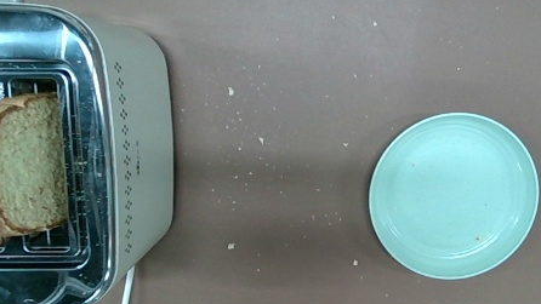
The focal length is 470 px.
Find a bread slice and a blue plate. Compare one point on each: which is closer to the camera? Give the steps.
Bread slice: at (15, 148), depth: about 33.8 cm
Blue plate: at (454, 191), depth: about 56.0 cm
Compare the depths: 33.8 < 56.0
Closer to the camera: bread slice
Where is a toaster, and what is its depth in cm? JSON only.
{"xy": [6, 46], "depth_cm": 34.9}
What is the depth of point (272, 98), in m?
0.543
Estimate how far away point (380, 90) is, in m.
0.545
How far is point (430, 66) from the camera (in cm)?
54.3
